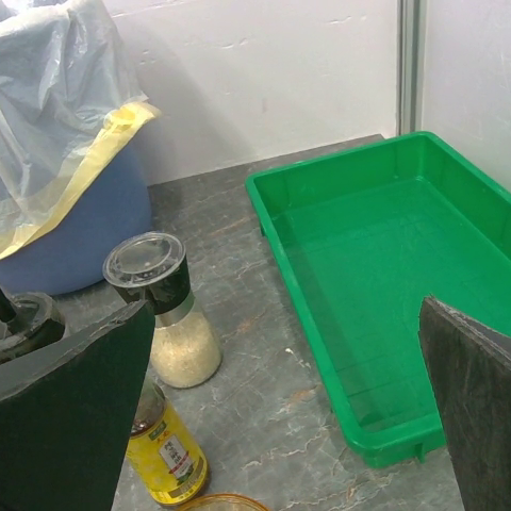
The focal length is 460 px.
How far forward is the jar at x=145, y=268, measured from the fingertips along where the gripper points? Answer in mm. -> around 125 mm
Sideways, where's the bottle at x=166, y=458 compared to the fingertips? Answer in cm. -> 7.5 cm to the left
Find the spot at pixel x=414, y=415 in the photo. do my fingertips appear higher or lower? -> higher
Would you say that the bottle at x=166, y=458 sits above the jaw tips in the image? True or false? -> false
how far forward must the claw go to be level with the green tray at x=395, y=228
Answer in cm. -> around 28.6 cm
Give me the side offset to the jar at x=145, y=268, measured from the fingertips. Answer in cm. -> 10.3 cm to the left
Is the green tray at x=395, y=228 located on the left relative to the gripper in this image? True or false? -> false
